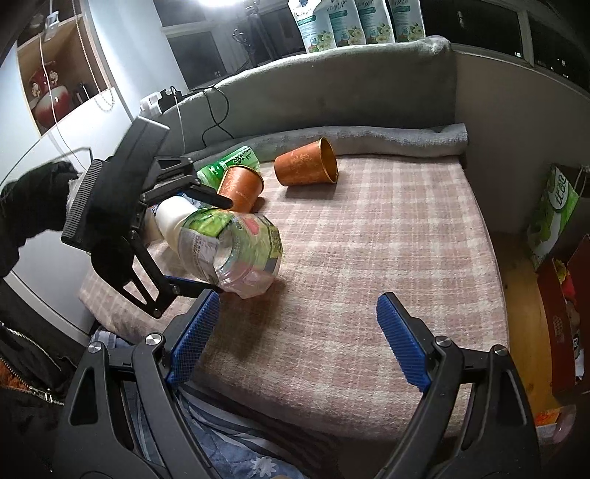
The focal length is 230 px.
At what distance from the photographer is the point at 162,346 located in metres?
0.065

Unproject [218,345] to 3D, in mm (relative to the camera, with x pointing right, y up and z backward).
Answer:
(-80, -116, -206)

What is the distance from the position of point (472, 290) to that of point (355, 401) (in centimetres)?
14.6

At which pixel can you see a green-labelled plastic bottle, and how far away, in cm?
[236,251], 17.9 cm

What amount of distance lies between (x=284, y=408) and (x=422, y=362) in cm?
14.8

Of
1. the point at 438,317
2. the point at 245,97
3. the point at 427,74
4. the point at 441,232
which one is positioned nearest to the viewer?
the point at 438,317

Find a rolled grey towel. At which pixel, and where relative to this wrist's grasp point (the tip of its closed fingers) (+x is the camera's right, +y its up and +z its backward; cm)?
(369, 142), offset (12.3, 19.1, -22.2)

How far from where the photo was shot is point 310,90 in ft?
1.195

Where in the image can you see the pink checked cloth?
(387, 236)

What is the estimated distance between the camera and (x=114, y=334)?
26.1cm

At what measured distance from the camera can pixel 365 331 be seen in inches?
7.05

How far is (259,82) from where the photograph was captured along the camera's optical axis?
37.8 cm

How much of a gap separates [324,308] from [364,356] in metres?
0.061

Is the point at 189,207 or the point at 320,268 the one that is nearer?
the point at 320,268

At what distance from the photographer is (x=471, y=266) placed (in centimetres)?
17.9

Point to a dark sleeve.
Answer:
(33,206)

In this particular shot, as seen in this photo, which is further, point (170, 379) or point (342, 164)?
point (342, 164)

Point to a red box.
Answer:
(561, 311)

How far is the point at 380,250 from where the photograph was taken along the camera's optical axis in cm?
23.5

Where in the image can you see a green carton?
[553,210]

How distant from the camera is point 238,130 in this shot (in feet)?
1.568

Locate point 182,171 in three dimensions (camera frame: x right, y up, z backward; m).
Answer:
(-0.122, 0.066, -0.216)

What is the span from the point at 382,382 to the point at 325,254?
0.149 meters
